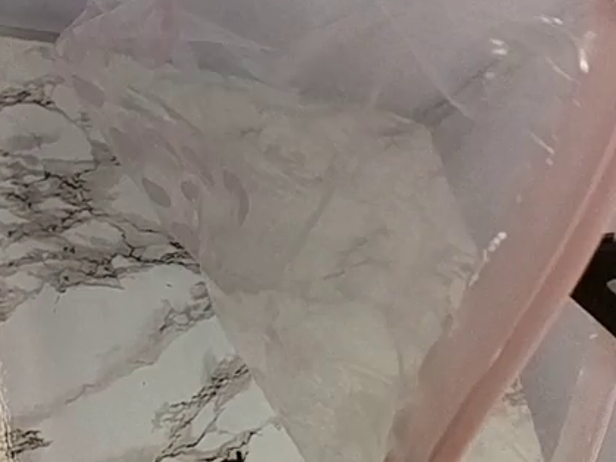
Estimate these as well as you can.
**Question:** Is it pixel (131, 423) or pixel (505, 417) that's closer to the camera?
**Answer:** pixel (131, 423)

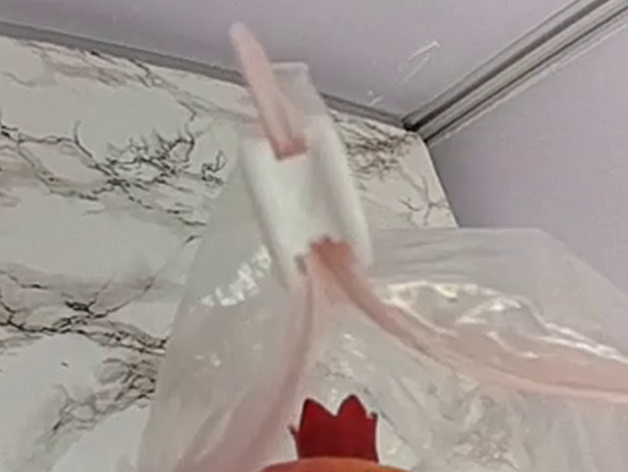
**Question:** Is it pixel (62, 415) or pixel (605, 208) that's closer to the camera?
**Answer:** pixel (62, 415)

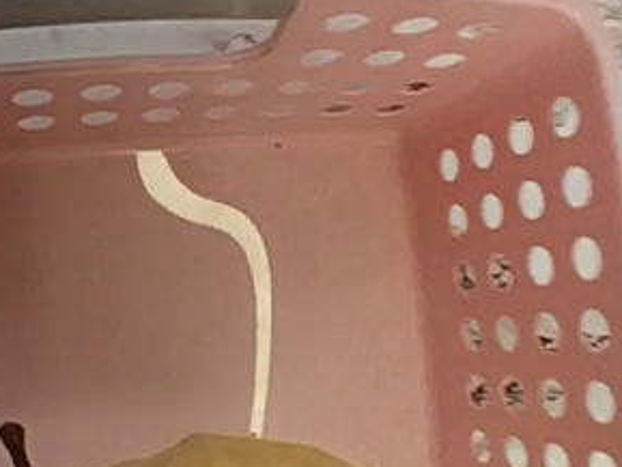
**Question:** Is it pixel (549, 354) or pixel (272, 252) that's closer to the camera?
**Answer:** pixel (549, 354)

